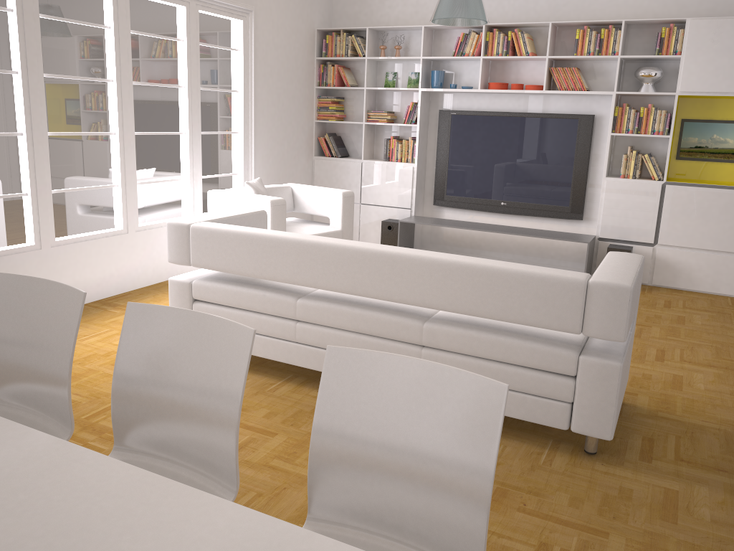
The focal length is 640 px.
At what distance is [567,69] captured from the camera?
20.5ft

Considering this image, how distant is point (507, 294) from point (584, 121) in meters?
4.13

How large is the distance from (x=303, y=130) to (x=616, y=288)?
5.29 metres

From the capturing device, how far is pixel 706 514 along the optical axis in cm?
256

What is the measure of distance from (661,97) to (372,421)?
18.8 feet

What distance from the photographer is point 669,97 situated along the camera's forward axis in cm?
612

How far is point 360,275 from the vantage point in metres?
3.27

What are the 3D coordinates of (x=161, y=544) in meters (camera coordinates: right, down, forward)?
(-0.38, 0.52, 1.17)

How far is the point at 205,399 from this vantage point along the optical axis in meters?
1.80

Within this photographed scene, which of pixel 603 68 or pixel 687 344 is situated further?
pixel 603 68

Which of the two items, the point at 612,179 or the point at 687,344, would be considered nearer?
the point at 687,344

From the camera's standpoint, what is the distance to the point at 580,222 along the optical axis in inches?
264

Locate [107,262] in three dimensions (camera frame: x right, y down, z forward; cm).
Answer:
(-208, 1, 510)

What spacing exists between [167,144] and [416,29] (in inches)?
124

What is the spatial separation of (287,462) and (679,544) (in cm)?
159

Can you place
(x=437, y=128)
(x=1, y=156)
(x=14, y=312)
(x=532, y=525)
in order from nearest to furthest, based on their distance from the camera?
(x=14, y=312)
(x=532, y=525)
(x=1, y=156)
(x=437, y=128)

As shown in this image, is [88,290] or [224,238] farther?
[88,290]

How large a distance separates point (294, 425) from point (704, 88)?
488cm

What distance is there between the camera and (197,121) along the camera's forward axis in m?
5.81

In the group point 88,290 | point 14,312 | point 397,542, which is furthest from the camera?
point 88,290

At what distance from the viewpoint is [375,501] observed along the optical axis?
1584 mm

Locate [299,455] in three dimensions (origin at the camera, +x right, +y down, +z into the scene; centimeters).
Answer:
(-31, 88, 287)

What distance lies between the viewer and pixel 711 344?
15.1 feet
